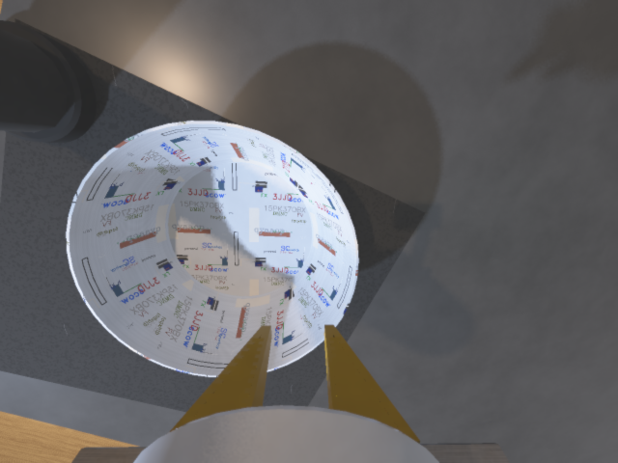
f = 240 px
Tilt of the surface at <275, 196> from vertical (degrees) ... 90
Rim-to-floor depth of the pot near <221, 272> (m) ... 0.087
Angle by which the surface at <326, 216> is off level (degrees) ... 70
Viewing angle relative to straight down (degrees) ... 19
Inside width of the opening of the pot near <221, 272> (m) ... 0.217
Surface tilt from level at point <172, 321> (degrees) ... 72
